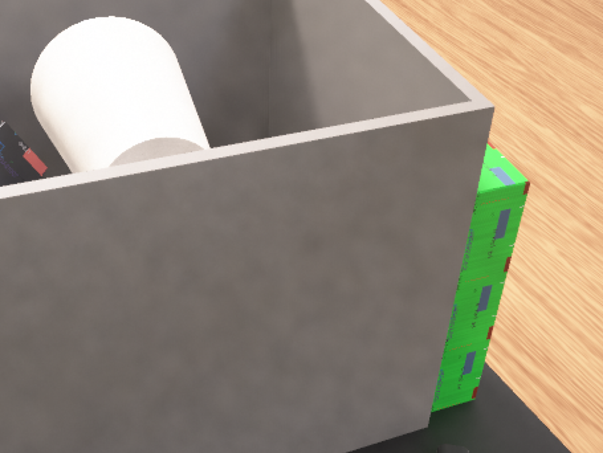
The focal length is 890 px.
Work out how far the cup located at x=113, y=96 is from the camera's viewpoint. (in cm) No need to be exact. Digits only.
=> 44
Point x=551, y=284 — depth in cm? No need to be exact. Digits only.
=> 164
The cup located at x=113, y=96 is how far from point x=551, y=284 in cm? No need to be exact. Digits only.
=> 134
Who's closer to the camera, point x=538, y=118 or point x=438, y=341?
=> point x=438, y=341
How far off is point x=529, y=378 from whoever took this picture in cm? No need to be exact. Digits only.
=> 145
